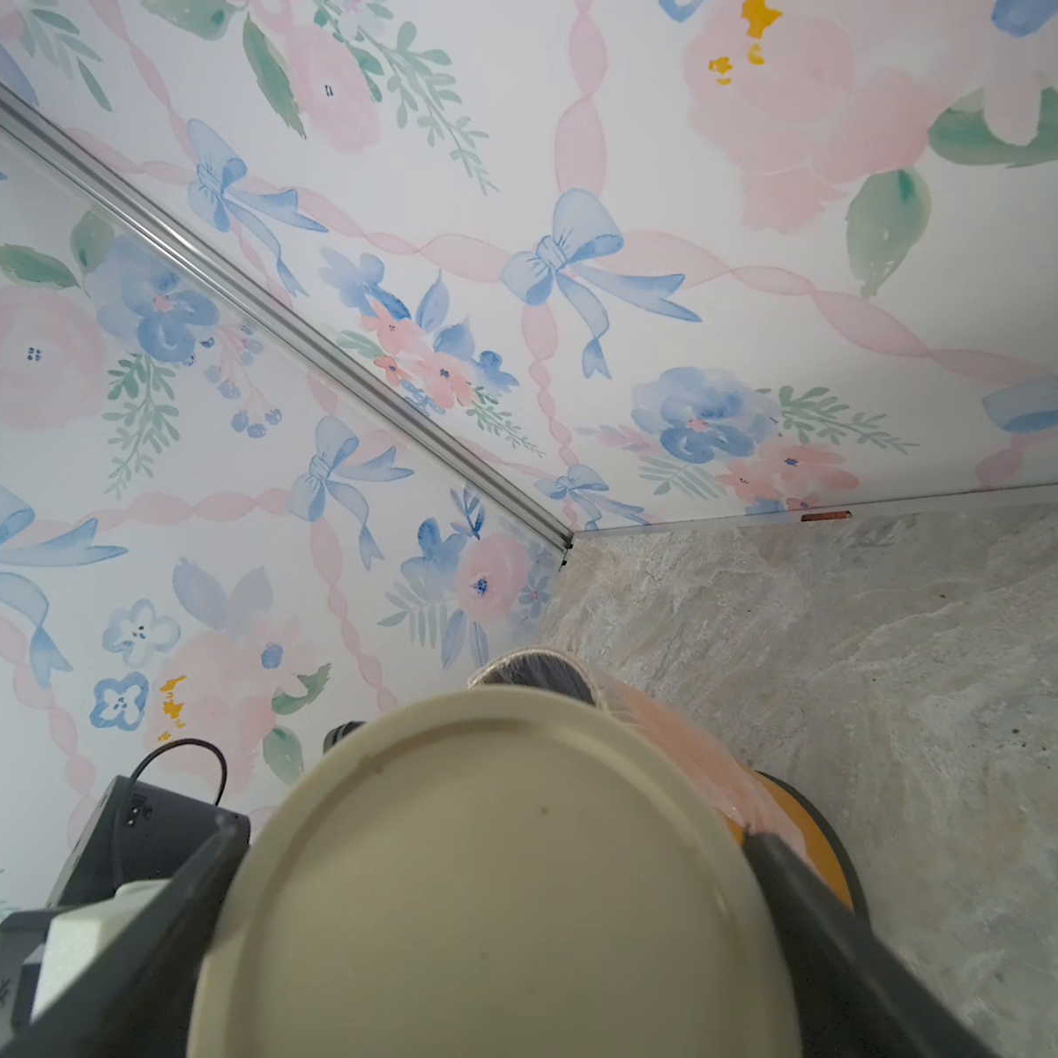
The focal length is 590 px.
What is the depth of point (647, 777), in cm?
9.3
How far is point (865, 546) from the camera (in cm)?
56.7
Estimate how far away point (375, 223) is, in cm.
59.0
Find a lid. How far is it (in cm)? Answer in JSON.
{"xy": [495, 887], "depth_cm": 8.9}
